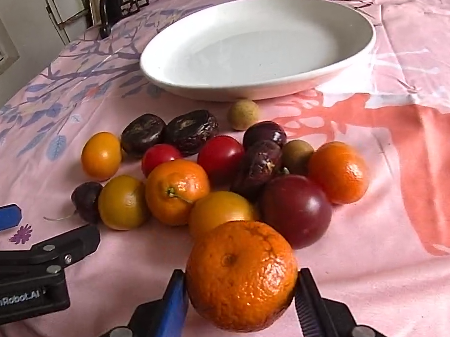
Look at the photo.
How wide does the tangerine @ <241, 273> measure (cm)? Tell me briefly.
4.1cm, roughly.
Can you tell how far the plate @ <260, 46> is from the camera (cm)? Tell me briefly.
Approximately 31.8cm.
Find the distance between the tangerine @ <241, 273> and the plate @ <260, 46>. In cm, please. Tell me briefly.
About 29.6cm apart.
